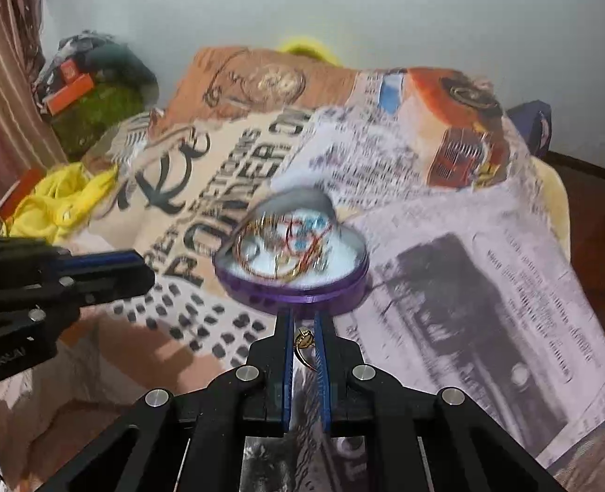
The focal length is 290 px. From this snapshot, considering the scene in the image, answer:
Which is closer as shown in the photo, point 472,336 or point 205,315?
point 472,336

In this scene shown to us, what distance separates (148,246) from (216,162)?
12.9 cm

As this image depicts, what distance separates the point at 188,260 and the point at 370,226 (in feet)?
0.499

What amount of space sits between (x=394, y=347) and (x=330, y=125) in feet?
0.870

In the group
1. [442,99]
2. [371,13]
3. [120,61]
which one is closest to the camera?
[442,99]

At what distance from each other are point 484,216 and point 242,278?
20.6cm

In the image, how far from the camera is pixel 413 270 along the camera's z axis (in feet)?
0.627

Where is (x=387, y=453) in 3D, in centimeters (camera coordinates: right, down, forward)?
(1.9, 4.6, 5.0)

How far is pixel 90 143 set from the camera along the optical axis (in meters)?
1.216

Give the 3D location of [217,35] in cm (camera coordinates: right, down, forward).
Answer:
(-42.6, -106.0, 113.0)

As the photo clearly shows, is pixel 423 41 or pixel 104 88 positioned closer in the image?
pixel 423 41

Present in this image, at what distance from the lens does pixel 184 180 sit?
0.298m

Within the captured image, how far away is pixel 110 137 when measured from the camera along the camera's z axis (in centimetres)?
93.7

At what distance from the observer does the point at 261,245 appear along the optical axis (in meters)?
0.207

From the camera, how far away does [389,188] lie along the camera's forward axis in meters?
0.273

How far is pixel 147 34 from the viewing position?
3.683ft

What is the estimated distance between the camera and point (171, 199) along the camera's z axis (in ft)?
0.927

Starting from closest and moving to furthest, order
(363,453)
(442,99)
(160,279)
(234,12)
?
(363,453), (160,279), (442,99), (234,12)

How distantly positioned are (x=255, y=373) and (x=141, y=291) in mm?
91

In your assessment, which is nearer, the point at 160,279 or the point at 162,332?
the point at 162,332

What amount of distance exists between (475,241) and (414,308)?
0.082 m

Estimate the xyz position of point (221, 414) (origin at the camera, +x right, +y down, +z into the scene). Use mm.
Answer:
(-20, 41, 60)

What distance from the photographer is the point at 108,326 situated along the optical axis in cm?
16.7
